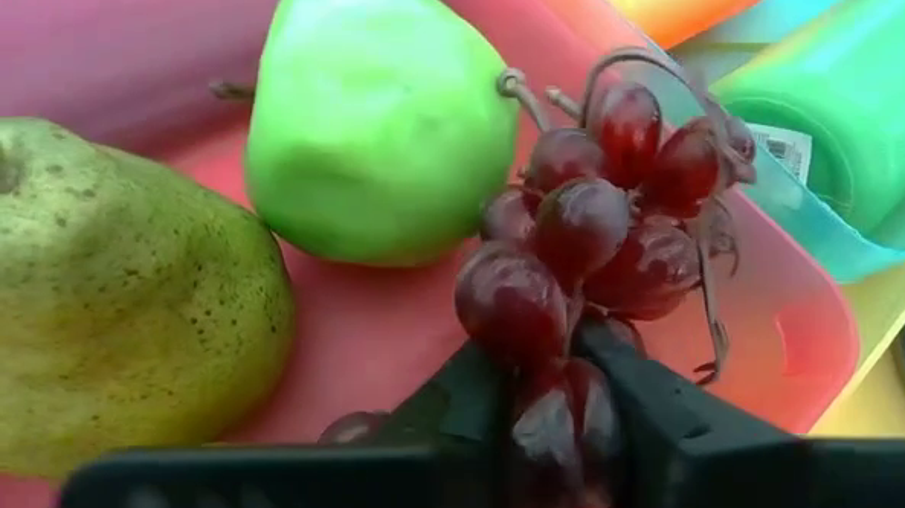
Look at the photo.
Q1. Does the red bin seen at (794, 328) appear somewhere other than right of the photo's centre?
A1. no

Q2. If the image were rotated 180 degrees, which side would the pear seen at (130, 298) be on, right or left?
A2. right

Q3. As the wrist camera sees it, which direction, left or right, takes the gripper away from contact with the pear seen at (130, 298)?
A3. right

